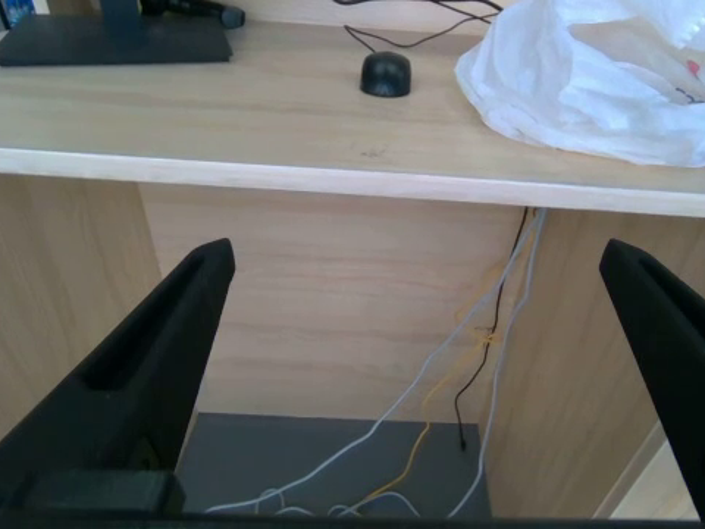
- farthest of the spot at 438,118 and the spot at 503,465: spot at 503,465
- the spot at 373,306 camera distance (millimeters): 999
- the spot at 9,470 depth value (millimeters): 68
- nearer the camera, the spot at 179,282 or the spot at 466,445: spot at 179,282
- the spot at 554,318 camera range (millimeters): 769
